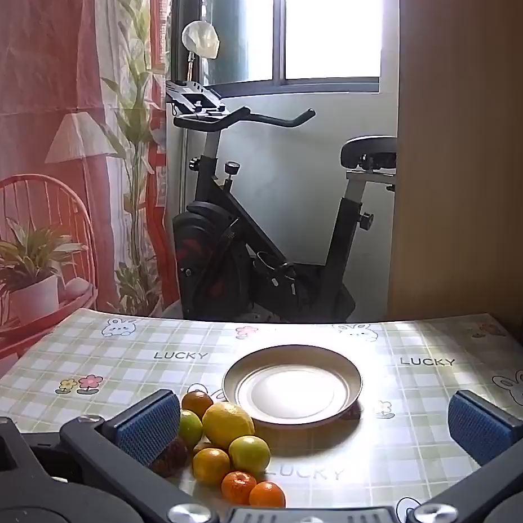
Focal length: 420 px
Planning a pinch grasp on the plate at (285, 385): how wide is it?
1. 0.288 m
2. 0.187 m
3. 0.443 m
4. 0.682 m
2
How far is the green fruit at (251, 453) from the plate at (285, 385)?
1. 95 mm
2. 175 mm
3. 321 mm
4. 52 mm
2
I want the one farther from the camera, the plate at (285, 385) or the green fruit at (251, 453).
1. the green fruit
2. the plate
2
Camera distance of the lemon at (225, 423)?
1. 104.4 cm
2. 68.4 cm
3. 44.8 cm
3
